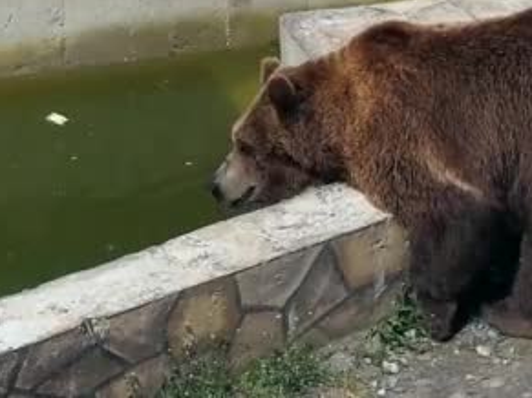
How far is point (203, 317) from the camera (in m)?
6.387
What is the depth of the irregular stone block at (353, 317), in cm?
682.8
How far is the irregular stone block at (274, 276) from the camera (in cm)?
653.1
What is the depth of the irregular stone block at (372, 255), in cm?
677.0
